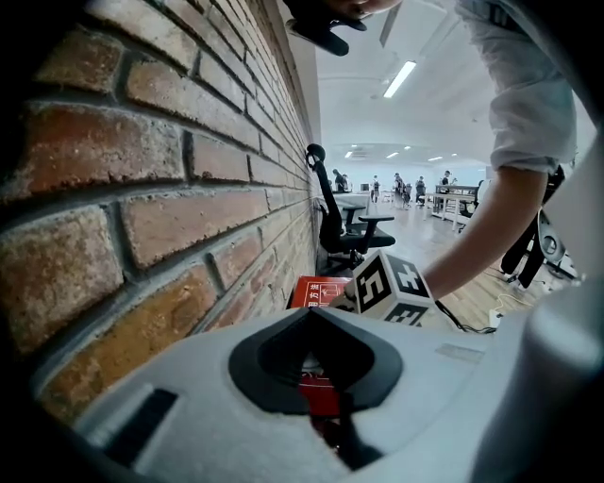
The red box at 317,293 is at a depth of 376 millimetres.
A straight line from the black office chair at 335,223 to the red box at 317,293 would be 765 millimetres long.
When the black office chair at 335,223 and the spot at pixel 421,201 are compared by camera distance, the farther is the spot at pixel 421,201.
